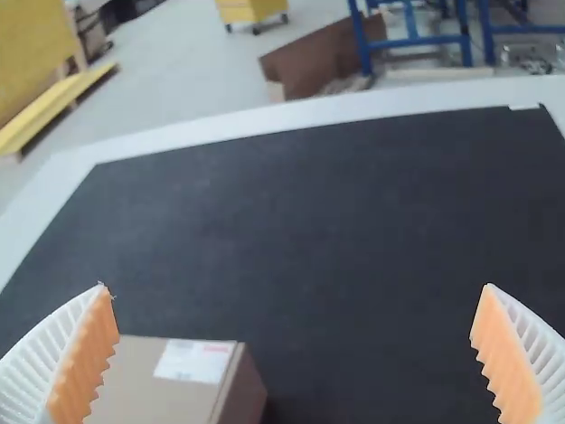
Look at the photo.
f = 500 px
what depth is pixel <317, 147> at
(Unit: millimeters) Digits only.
881
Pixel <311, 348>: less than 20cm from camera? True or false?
false
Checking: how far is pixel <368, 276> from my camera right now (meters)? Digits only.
0.590
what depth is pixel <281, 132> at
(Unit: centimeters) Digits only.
97.1
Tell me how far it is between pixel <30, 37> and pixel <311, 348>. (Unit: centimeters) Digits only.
453.3
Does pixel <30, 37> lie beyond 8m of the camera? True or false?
false
